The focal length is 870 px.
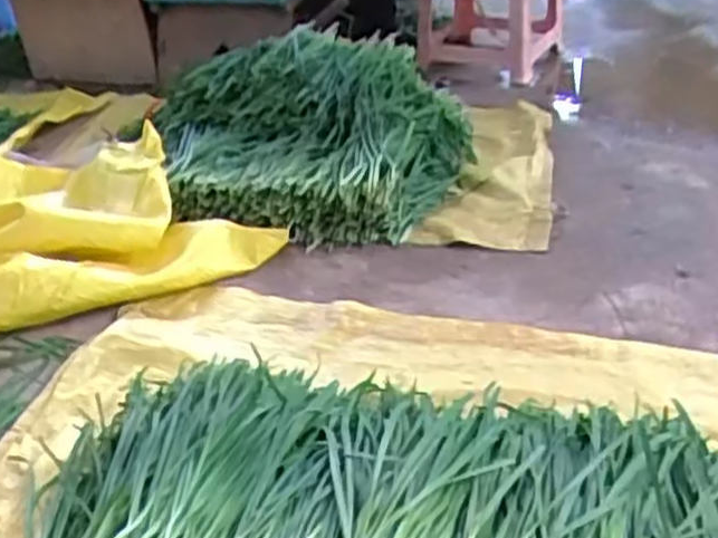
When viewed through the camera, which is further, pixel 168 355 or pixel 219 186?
pixel 219 186

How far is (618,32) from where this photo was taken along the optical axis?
2.48 m

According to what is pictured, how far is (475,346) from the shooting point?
45.68 inches

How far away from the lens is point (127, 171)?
1419mm

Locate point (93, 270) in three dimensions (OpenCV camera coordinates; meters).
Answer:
(-0.375, 0.002, 1.208)

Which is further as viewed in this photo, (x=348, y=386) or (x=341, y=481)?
(x=348, y=386)

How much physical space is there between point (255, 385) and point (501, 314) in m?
0.43

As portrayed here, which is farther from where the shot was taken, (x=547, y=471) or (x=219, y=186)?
(x=219, y=186)

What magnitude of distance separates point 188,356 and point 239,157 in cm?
44.3

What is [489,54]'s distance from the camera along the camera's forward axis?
219.8 centimetres

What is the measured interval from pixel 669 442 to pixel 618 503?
16.2cm

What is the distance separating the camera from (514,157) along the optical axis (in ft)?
5.46

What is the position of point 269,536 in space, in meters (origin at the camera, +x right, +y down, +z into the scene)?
(-0.078, 0.234, 0.756)

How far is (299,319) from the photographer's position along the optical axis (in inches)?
48.54

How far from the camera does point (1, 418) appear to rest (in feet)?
3.46

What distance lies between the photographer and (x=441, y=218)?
148.7 cm

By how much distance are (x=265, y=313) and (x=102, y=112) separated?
31.62 inches

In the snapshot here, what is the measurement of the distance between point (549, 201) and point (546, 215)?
0.05m

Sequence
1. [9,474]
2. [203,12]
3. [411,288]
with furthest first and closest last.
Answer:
[203,12]
[411,288]
[9,474]

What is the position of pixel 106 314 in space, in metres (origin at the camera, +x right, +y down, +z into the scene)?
(-0.355, 0.064, 1.207)

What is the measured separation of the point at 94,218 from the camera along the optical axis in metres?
1.27

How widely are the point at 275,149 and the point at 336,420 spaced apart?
0.65 m

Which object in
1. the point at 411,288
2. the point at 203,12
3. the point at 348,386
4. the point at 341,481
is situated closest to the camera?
the point at 341,481
